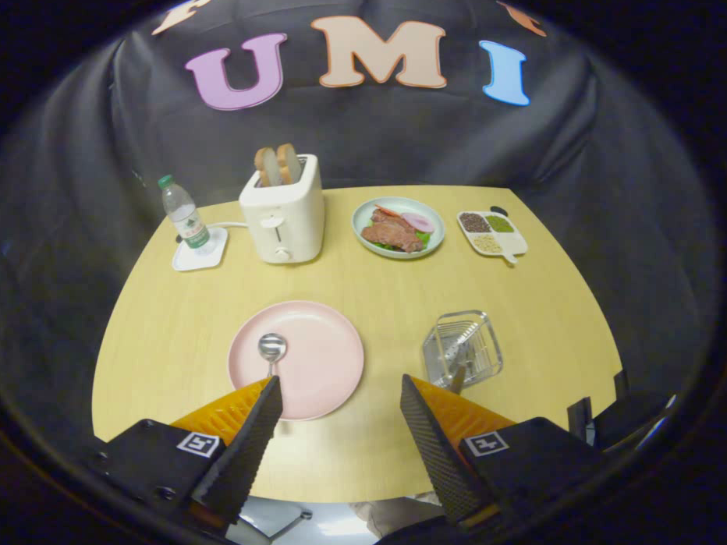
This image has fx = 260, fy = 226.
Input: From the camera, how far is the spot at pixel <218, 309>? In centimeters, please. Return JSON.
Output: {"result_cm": 41.2}
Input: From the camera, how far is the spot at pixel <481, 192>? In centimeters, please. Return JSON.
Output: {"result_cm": 75.1}
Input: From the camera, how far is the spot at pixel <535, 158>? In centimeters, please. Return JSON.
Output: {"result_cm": 67.7}
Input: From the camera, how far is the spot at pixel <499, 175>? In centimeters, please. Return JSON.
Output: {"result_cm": 75.8}
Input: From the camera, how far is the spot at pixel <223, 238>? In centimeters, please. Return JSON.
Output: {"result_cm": 53.2}
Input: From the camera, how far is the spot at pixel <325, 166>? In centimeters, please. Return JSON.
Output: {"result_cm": 72.3}
